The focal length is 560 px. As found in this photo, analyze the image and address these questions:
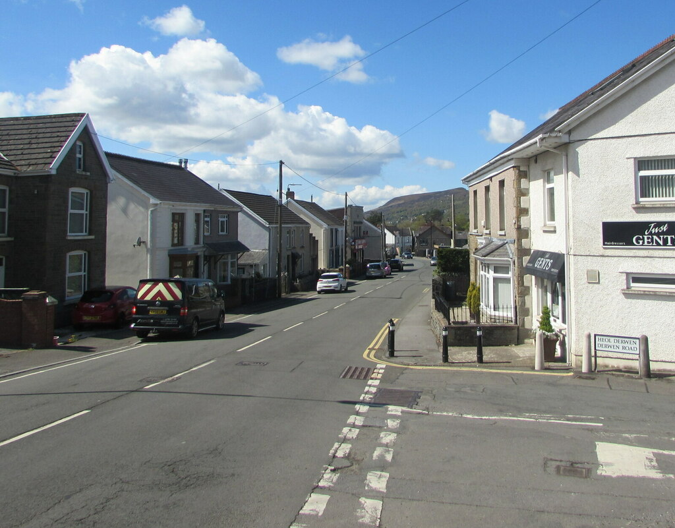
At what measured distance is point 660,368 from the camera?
39.7 feet

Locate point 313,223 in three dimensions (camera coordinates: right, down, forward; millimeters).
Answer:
(-2674, -4469, 62062)

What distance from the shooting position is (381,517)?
5445 mm

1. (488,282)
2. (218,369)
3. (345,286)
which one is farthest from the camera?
(345,286)

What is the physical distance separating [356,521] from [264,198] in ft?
159

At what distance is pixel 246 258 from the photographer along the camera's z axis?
44.4m

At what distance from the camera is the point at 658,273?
475 inches

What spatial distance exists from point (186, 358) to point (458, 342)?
7.89 meters

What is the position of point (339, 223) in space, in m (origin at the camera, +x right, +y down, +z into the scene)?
(0.21, -5.03, 69.88)

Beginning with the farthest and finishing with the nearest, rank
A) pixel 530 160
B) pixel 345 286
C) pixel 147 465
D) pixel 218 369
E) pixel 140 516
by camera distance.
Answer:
pixel 345 286, pixel 530 160, pixel 218 369, pixel 147 465, pixel 140 516

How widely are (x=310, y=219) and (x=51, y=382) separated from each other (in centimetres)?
5114

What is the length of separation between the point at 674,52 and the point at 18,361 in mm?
17163

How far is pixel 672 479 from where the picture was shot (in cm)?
643

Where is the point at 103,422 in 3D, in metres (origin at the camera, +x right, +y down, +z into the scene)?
(-3.52, 2.38, 8.41)

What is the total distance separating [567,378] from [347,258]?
200 ft

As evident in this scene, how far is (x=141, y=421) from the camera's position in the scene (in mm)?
8445

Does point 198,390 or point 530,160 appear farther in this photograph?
point 530,160

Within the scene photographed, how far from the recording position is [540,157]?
15.5 metres

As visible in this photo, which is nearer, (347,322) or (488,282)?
(488,282)

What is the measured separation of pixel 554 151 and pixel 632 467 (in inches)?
337

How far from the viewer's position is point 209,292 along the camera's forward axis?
20.5 metres

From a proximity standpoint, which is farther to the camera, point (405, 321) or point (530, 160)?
point (405, 321)

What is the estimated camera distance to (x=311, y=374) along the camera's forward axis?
12.5 m
